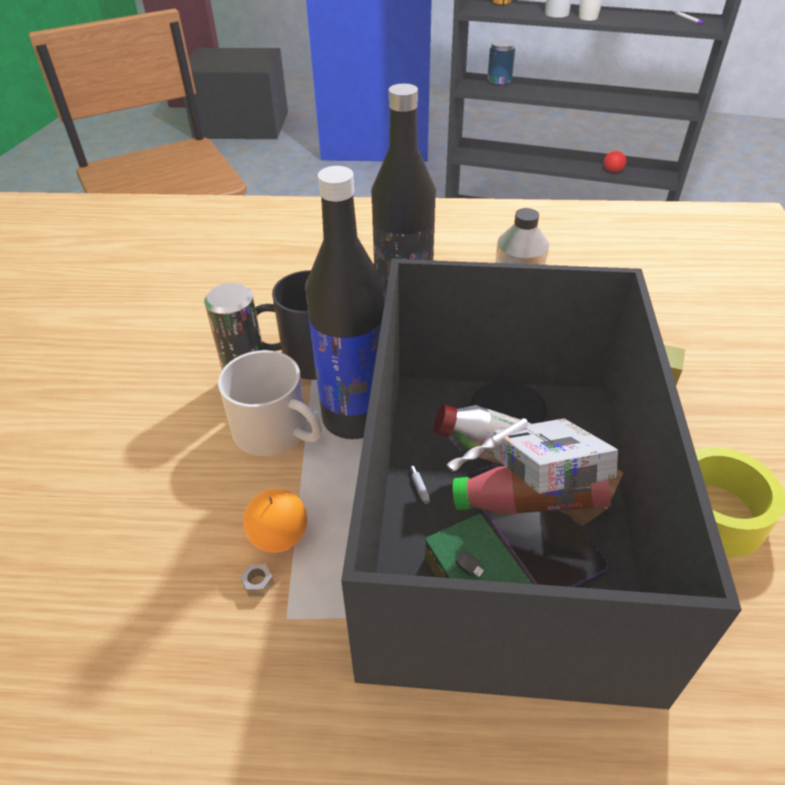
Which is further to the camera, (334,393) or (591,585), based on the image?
(334,393)

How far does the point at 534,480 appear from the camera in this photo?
556 millimetres

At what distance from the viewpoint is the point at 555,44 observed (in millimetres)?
3460

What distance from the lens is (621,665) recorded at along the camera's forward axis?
0.507 meters

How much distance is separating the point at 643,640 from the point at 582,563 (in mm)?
164

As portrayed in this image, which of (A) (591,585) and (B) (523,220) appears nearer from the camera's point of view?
(A) (591,585)

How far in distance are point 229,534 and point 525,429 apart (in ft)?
1.021

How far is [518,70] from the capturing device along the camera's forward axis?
3.595m

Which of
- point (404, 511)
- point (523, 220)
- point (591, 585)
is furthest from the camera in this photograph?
point (523, 220)

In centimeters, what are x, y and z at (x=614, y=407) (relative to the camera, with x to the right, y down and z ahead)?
(24.7, 1.7, 75.5)

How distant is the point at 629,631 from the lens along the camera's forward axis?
0.469 metres

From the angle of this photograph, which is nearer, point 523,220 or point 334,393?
point 334,393

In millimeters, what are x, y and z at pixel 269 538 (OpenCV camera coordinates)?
(-114, 136, 630)

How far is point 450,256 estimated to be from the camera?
102.3 centimetres

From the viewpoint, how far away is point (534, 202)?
1.130m

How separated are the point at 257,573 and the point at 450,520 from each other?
0.196m

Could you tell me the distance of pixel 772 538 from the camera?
0.670 meters

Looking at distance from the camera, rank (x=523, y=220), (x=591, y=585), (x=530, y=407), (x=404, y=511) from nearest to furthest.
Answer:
1. (x=591, y=585)
2. (x=404, y=511)
3. (x=530, y=407)
4. (x=523, y=220)

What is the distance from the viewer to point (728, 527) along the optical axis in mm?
625

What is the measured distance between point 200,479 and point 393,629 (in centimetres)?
32.1

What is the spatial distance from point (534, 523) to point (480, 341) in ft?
0.726

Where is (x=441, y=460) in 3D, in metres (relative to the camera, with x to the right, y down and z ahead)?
(0.054, 0.074, 0.741)

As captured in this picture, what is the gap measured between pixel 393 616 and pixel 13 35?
3696 mm
